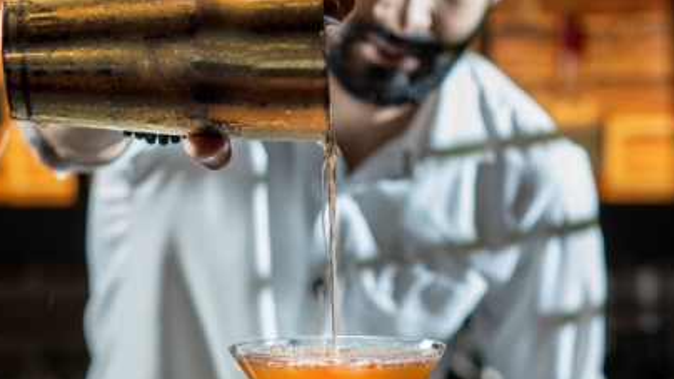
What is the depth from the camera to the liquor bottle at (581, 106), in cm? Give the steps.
Opposite edges: (569, 11), (597, 180)
Physical span across the line of sight ≈ 32.7 cm
Apparent span = √((597 − 569)² + (180 − 11)²) = 171 px
Focal length ≈ 1690 px
Depth = focal length × physical span ÷ apparent span = 1690 × 32.7 ÷ 171 = 323.2 cm
